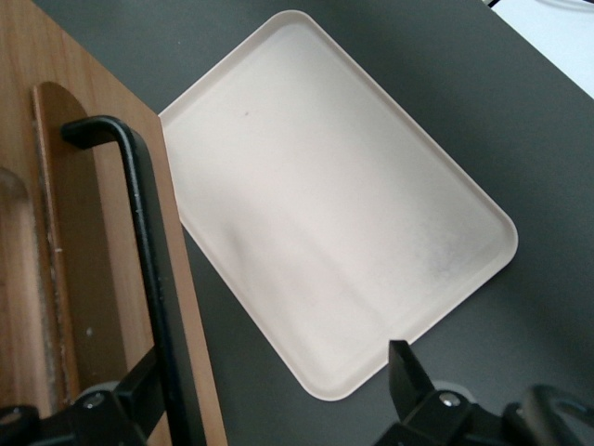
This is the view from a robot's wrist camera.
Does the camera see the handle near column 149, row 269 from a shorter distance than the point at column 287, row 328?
Yes.
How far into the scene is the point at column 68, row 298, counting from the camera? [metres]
0.132 metres.
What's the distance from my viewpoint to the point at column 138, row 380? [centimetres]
11.4 centimetres.
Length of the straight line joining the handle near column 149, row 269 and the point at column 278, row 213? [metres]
0.268 metres.
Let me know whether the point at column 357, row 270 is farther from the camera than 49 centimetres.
No.
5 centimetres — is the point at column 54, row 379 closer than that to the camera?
No.
